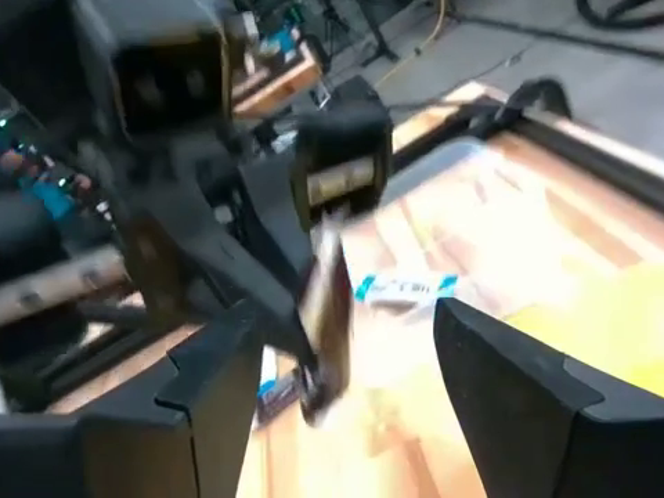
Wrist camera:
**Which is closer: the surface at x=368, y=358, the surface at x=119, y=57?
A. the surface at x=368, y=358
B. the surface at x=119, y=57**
B. the surface at x=119, y=57

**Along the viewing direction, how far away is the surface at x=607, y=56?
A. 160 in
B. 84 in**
B. 84 in

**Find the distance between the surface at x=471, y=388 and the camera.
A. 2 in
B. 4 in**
B. 4 in

